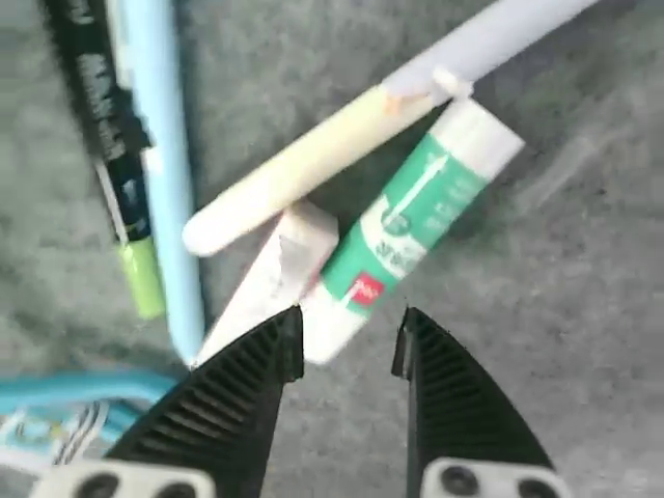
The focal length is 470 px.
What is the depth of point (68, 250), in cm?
14.1
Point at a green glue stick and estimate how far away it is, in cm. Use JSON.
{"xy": [469, 145], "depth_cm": 11.0}
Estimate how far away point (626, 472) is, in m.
0.185
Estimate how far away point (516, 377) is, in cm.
16.1
